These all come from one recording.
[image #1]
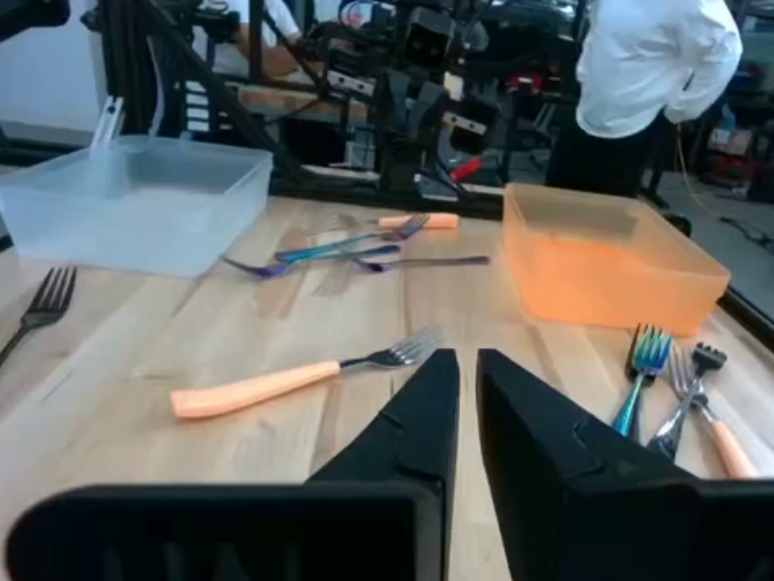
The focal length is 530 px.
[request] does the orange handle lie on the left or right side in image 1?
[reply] left
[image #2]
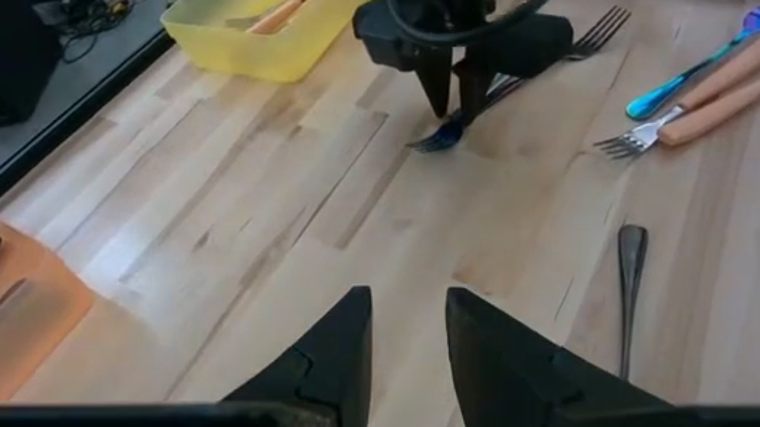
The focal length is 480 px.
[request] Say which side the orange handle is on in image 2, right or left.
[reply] right
